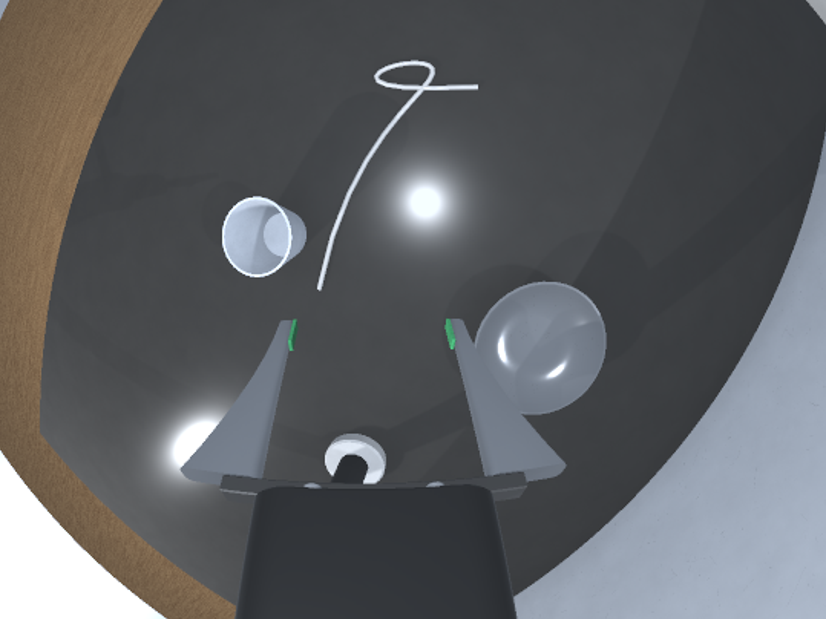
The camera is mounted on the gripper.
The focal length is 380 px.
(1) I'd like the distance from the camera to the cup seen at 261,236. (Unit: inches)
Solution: 19.3
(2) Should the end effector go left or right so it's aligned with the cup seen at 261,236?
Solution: left
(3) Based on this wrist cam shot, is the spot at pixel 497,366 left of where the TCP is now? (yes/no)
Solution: no
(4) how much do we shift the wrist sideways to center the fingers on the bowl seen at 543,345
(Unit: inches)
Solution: right by 8.7
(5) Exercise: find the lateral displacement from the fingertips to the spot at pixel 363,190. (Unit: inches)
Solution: left by 0.3
